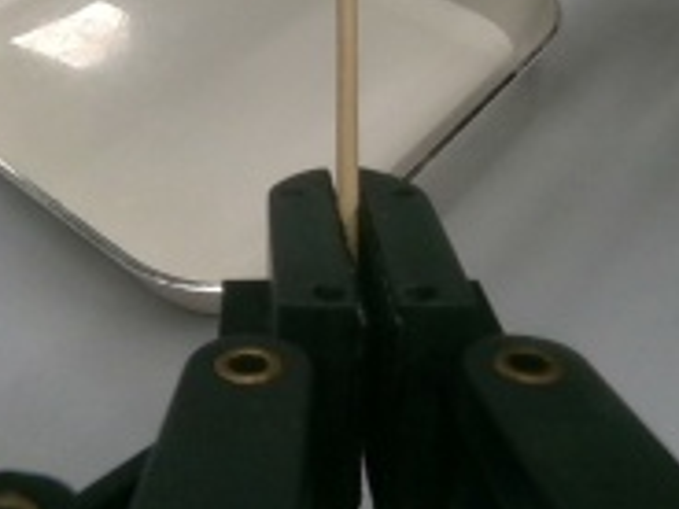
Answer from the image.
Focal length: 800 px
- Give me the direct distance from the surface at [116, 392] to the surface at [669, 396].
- 0.109 m
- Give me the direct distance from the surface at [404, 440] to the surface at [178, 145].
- 0.137 m
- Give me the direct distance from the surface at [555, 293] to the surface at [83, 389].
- 0.102 m
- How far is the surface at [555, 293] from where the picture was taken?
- 0.182 m
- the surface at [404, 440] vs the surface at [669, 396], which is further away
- the surface at [669, 396]
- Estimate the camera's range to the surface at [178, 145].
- 0.196 m
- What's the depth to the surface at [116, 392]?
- 0.155 m
